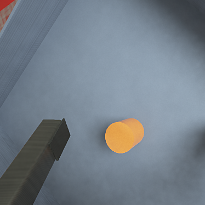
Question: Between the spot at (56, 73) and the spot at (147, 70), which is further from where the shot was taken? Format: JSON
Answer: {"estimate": "spot at (56, 73)"}

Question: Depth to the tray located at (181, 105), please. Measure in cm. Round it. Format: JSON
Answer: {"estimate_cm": 13}

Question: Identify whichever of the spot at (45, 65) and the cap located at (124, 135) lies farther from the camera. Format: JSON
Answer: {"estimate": "spot at (45, 65)"}

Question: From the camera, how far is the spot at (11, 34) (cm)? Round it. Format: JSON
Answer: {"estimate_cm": 18}

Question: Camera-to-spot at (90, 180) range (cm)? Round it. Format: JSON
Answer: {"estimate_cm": 18}

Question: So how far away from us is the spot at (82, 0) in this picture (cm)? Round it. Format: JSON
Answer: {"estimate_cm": 17}

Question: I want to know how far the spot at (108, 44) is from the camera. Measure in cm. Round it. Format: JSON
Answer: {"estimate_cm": 16}

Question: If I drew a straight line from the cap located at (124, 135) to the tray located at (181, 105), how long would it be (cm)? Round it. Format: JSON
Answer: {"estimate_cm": 5}

